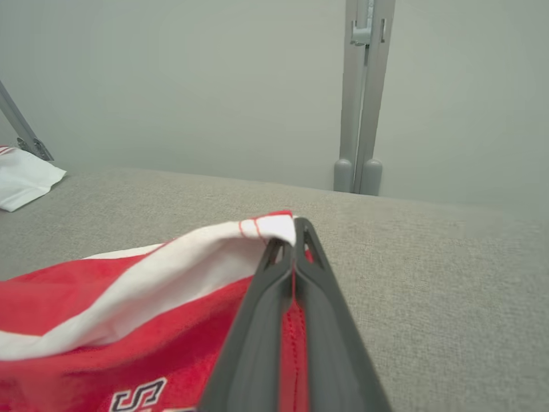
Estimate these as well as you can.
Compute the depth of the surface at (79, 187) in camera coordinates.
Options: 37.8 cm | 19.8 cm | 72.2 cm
37.8 cm
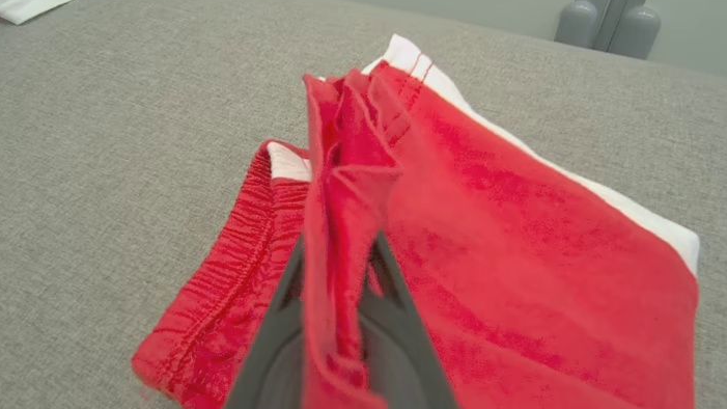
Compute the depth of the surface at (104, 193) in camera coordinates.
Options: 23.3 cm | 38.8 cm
23.3 cm
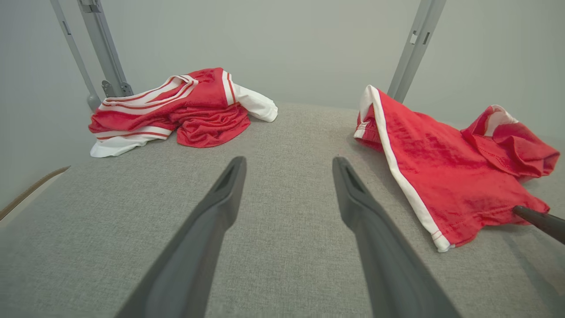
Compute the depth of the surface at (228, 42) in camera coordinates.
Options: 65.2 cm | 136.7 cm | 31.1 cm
65.2 cm
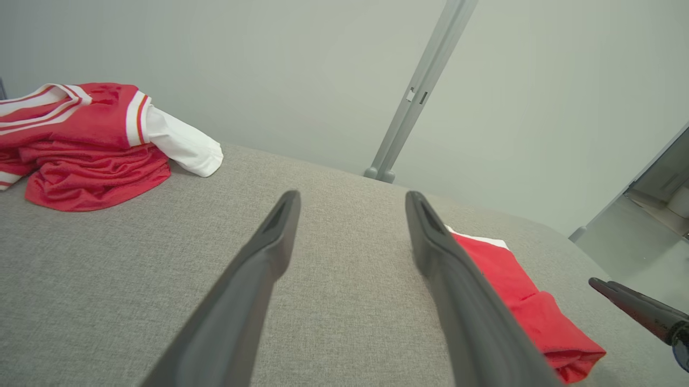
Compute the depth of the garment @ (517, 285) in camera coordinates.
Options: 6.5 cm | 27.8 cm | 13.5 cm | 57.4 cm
27.8 cm
